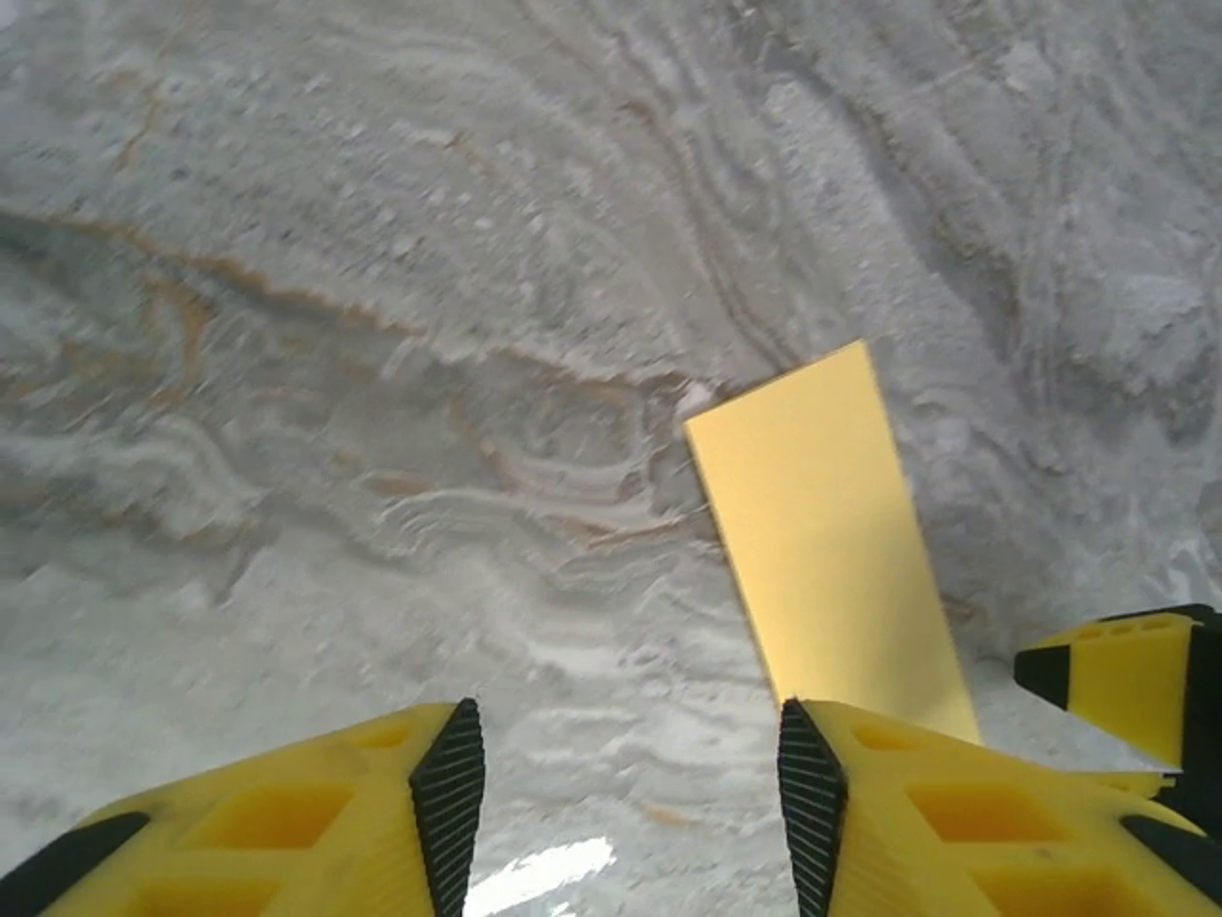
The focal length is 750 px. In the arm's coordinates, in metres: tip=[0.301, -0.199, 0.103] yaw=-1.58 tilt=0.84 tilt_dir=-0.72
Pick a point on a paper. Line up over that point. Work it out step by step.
Paper: at (821, 554)
Where the gripper would land: (392, 668)
Offset right in the picture ≈ 0.144 m
Offset up in the picture ≈ 0.026 m
Picture right, in the arm's axes = (cos(yaw), sin(yaw)) = (cos(-1.58), sin(-1.58)) = (-0.009, -1.000)
Picture up, in the arm's axes = (-sin(yaw), cos(yaw)) = (1.000, -0.009)
Move = offset right × picture right + offset up × picture up = 0.144 × (-0.009, -1.000) + 0.026 × (1.000, -0.009) = (0.025, -0.144) m
Goal = tip + move = (0.301, -0.199) + (0.025, -0.144) = (0.326, -0.343) m
Length of the move = √(0.025² + (-0.144)²) = 0.146 m
Lined up before moving (within 0.02 m)? 0.146 ≥ 0.02, so no
